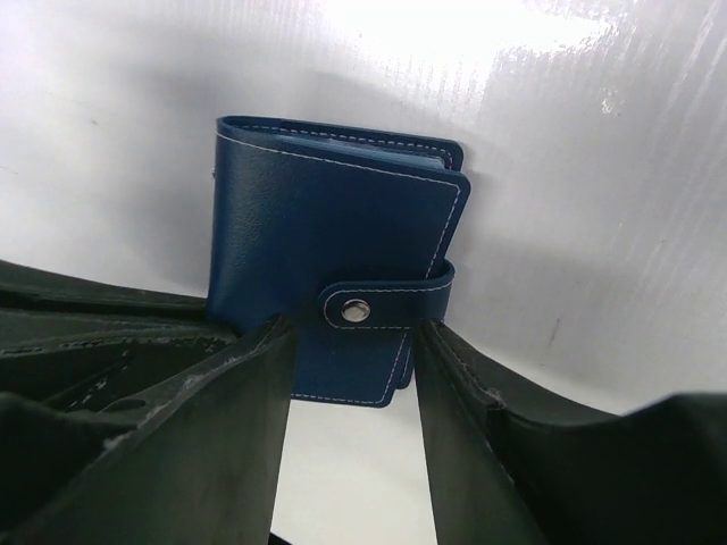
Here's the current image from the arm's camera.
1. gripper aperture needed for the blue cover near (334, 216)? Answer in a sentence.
For the blue cover near (334, 216), the width is 3.1 in.
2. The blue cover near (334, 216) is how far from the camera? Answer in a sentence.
The camera sees the blue cover near (334, 216) at a depth of 5.4 in.
